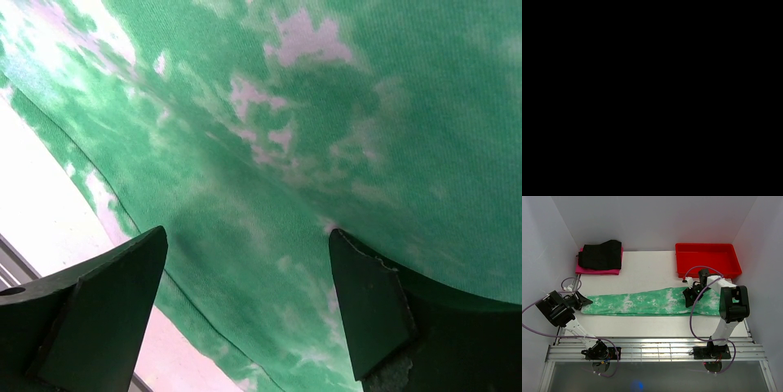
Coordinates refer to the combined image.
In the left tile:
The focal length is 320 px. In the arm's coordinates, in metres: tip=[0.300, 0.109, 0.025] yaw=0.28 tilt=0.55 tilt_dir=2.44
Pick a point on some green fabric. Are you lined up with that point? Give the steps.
Green fabric: at (269, 147)
Spot straight below the gripper: (247, 236)
Offset right in the image ≈ 0.014 m
Offset up in the image ≈ 0.048 m
Image right, in the arm's axes = (cos(yaw), sin(yaw)) = (cos(0.28), sin(0.28)) = (0.961, 0.276)
Image up, in the arm's axes = (-sin(yaw), cos(yaw)) = (-0.276, 0.961)
Move = offset right × image right + offset up × image up = 0.014 × (0.961, 0.276) + 0.048 × (-0.276, 0.961) = (0.000, 0.050) m
New position = tip + move = (0.300, 0.109) + (0.000, 0.050) = (0.300, 0.159) m
Length of the move = √(0.000² + 0.050²) = 0.050 m
Lined up (within 0.02 m)? 0.050 ≥ 0.02, so no
